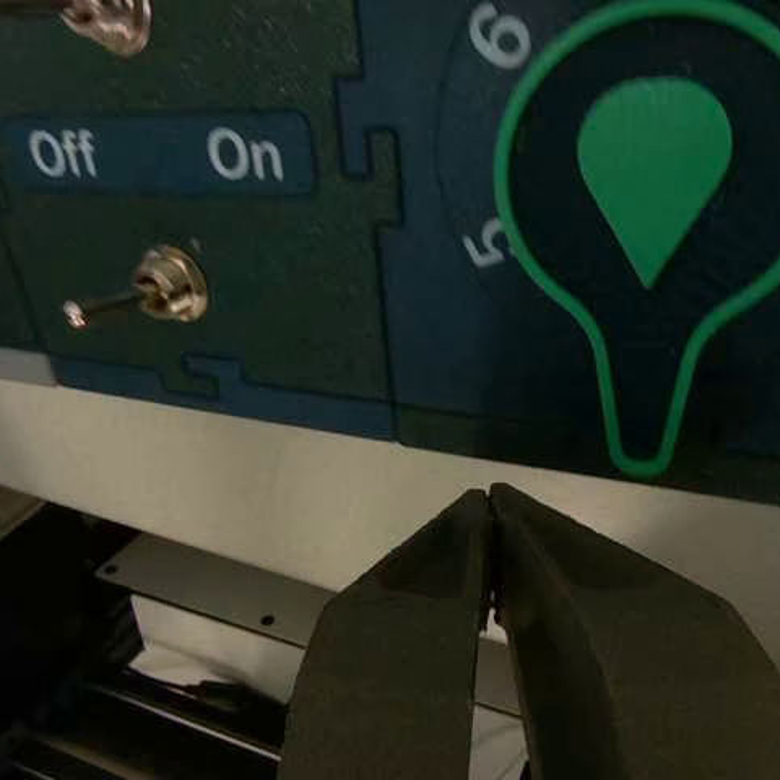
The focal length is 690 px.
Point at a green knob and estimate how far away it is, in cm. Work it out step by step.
Position in the image: (657, 171)
Edge pixels: (503, 121), (771, 294)
Size in pixels = sqrt((771 - 503)^2 + (294 - 121)^2) = 319 px
True size ≈ 4.1 cm
Depth = focal length * true size / size in pixels = 690 * 4.1 / 319 = 8.9 cm
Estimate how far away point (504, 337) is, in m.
0.126
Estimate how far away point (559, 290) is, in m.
0.097
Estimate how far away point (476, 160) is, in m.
0.114
